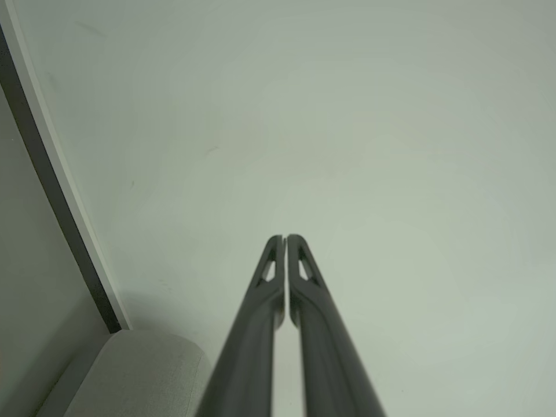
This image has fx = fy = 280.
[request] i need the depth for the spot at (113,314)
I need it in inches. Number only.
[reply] 31.0
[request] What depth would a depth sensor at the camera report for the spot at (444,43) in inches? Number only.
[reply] 18.8
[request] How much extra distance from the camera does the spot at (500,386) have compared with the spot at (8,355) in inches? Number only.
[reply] 18.5
